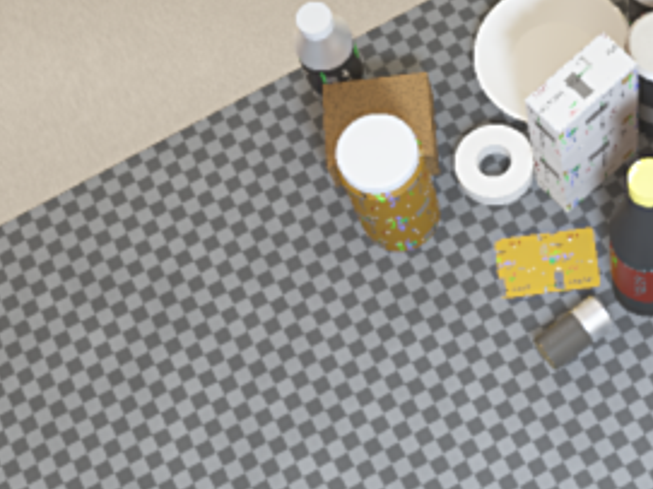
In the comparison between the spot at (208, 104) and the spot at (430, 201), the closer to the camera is the spot at (430, 201).
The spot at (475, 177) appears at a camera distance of 1.34 m.
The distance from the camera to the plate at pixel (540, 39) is 1.40 m.
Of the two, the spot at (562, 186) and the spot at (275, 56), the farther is the spot at (275, 56).
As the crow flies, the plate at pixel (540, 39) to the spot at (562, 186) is 0.18 m.
